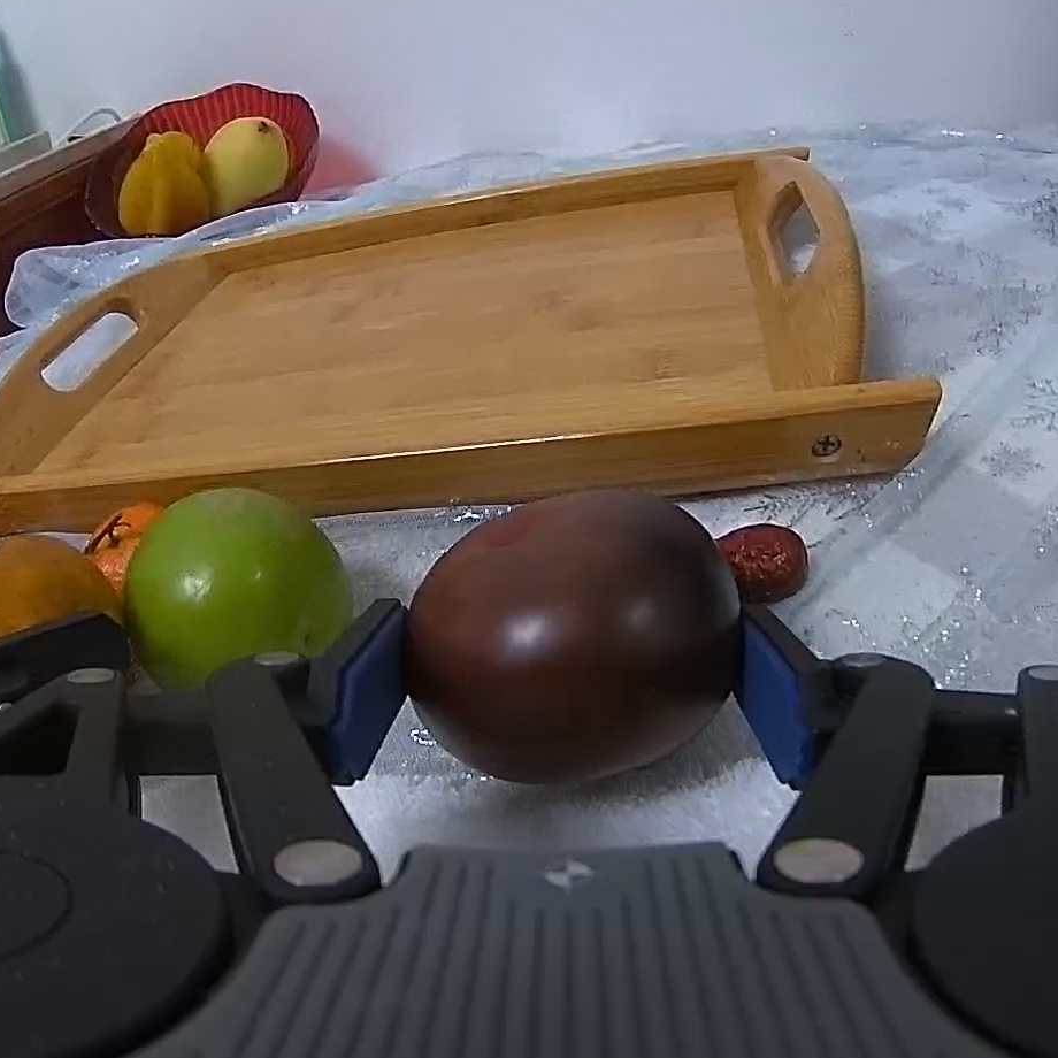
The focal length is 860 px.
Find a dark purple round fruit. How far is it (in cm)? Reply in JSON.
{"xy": [579, 634], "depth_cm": 11.8}
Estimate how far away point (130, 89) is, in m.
0.803
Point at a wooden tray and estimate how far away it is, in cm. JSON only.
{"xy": [623, 328], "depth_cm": 31.5}
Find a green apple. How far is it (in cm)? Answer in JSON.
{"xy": [234, 572], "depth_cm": 17.9}
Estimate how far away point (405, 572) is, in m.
0.231
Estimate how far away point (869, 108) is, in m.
0.705
